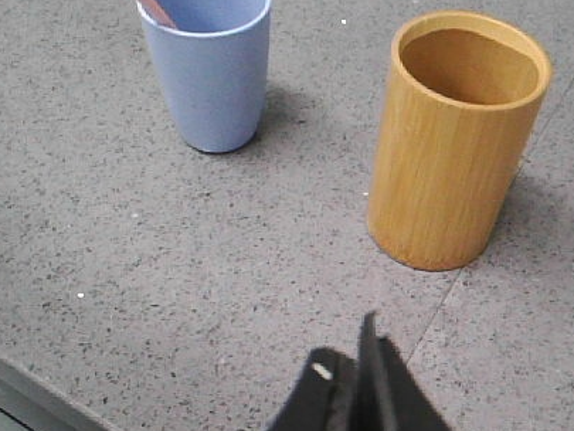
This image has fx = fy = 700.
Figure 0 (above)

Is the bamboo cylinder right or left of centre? Right
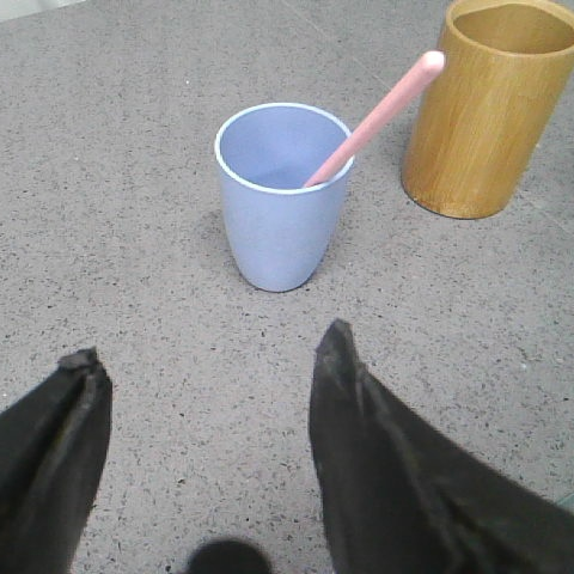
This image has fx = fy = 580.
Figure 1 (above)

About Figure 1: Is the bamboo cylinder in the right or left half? Right
